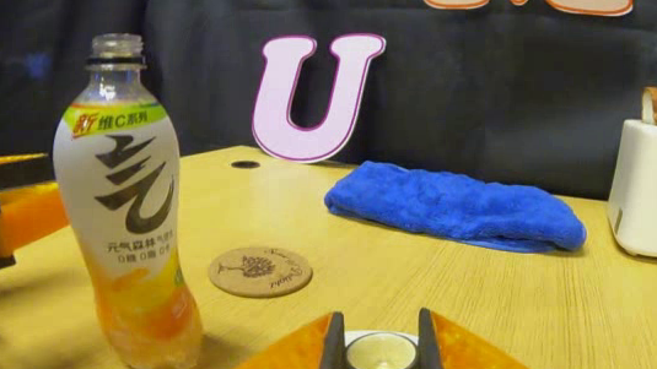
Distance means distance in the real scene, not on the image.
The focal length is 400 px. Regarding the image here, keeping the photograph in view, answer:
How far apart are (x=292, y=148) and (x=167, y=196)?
0.678m

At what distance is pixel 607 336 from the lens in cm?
23.0

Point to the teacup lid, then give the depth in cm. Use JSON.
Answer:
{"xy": [378, 357], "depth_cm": 13.3}

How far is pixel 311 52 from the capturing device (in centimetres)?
81.4

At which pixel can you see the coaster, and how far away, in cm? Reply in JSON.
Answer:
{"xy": [260, 271], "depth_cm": 35.8}

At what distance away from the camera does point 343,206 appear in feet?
1.730

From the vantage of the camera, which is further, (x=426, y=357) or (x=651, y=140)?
(x=651, y=140)

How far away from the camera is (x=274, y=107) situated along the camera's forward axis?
869mm

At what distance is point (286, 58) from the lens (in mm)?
847

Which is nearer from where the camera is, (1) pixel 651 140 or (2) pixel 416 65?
(1) pixel 651 140

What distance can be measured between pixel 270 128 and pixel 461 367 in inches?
32.04

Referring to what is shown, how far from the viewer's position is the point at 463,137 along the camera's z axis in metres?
0.702

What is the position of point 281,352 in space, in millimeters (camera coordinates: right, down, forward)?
(-17, 64, 121)

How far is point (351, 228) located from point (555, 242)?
247mm

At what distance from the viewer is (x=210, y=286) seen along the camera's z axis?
33.3 centimetres

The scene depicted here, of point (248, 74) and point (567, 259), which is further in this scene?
point (248, 74)

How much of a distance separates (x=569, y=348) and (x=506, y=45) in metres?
0.587

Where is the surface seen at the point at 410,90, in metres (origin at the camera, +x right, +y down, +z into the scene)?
(0.158, -0.208, 0.732)

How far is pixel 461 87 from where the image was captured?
677mm
